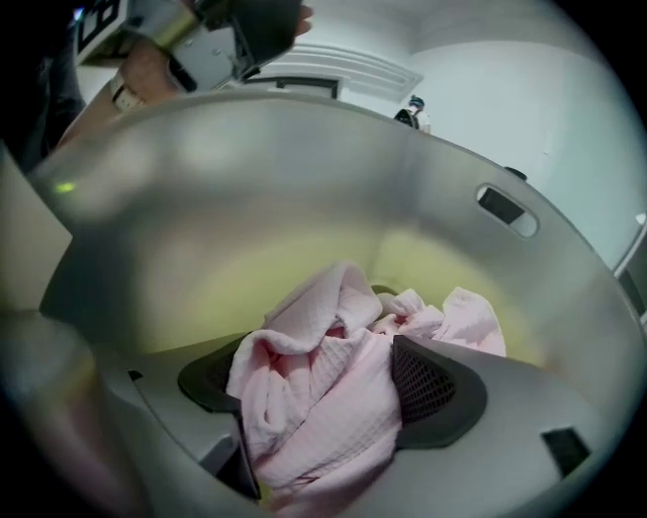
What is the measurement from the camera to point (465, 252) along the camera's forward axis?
0.428 metres

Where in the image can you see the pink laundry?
[325,396]
